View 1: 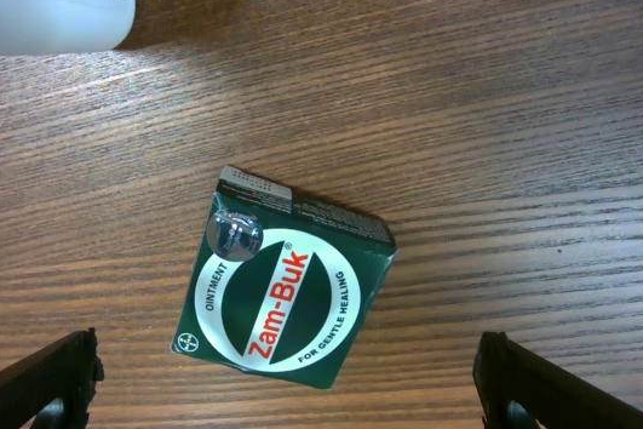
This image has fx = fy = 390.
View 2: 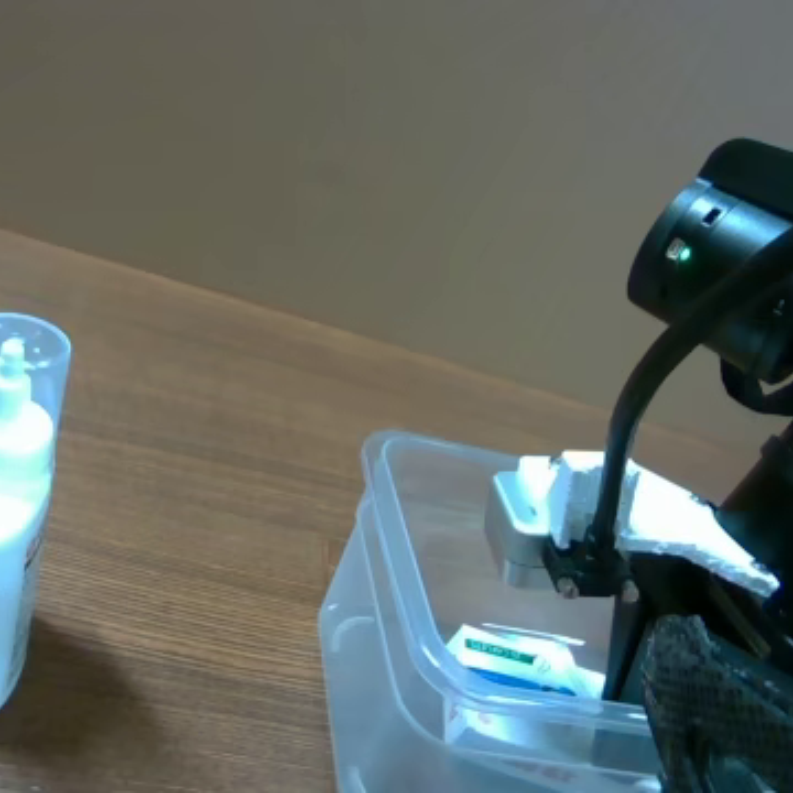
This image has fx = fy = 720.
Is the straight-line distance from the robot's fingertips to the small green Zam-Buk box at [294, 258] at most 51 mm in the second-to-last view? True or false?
True.
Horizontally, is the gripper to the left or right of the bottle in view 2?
right
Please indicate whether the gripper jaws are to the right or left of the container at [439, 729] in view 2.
left
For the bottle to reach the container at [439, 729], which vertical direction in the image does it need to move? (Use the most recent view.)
down
